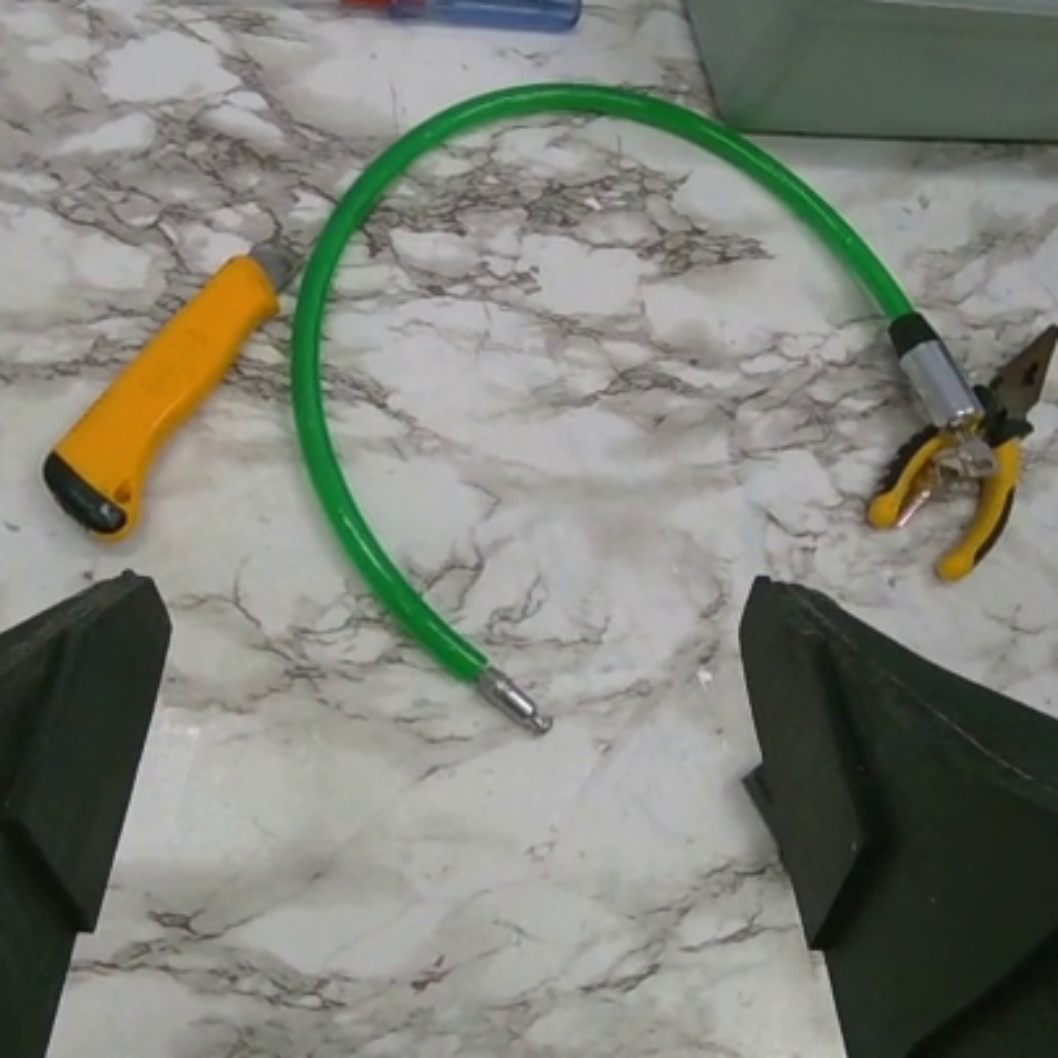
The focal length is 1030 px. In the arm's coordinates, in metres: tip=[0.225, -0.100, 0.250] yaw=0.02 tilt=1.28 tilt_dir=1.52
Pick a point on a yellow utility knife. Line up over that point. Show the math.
Yellow utility knife: pixel (98, 470)
Where the gripper would land: (328, 783)
Error right in the picture ~ -0.090 m
Error up in the picture ~ 0.102 m
Picture right, in the arm's axes = (cos(yaw), sin(yaw)) = (cos(0.02), sin(0.02)) = (1.000, 0.020)
Picture up, in the arm's axes = (-sin(yaw), cos(yaw)) = (-0.020, 1.000)
Move = error right * picture right + error up * picture up = -0.090 * (1.000, 0.020) + 0.102 * (-0.020, 1.000) = (-0.092, 0.100) m
Target = tip + move = (0.225, -0.100) + (-0.092, 0.100) = (0.133, 0.000) m
Distance to move = sqrt((-0.092)**2 + 0.100**2) = 0.136 m
Already lined up (within 0.02 m)? 0.136 >= 0.02, so no
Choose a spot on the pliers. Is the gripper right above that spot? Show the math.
Pliers: pixel (928, 464)
Where the gripper would land: (328, 783)
Error right in the picture ~ 0.259 m
Error up in the picture ~ 0.143 m
Picture right, in the arm's axes = (cos(yaw), sin(yaw)) = (cos(0.02), sin(0.02)) = (1.000, 0.020)
Picture up, in the arm's axes = (-sin(yaw), cos(yaw)) = (-0.020, 1.000)
Move = error right * picture right + error up * picture up = 0.259 * (1.000, 0.020) + 0.143 * (-0.020, 1.000) = (0.256, 0.148) m
Target = tip + move = (0.225, -0.100) + (0.256, 0.148) = (0.481, 0.048) m
Distance to move = sqrt(0.256**2 + 0.148**2) = 0.296 m
Lined up (within 0.02 m)? 0.296 >= 0.02, so no
